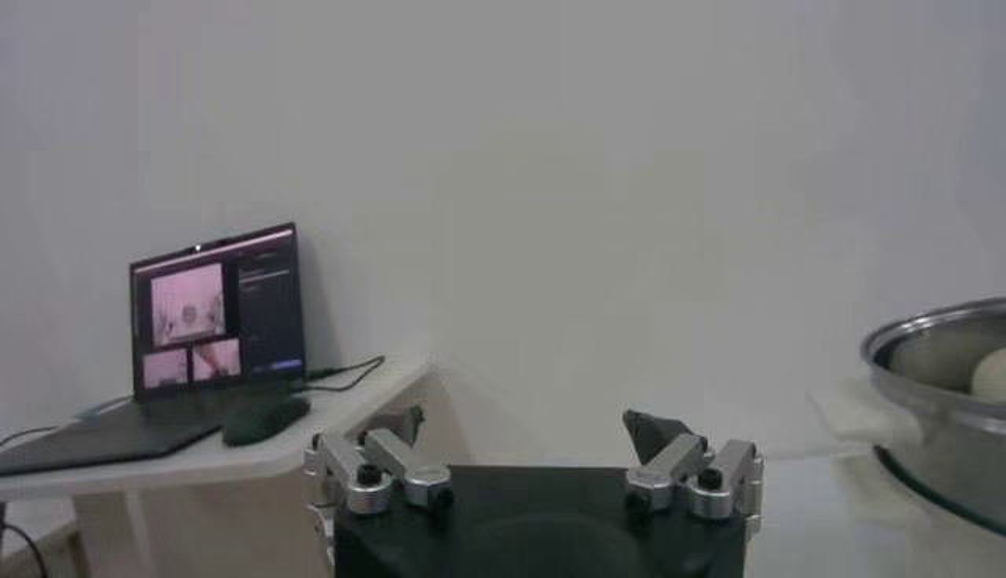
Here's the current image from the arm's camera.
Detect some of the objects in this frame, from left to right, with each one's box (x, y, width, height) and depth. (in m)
- black laptop: [0, 223, 305, 253], 0.865 m
- black computer mouse: [223, 394, 88, 52], 0.552 m
- silver metal pot: [861, 298, 145, 234], 0.282 m
- white round object: [971, 349, 35, 55], 0.398 m

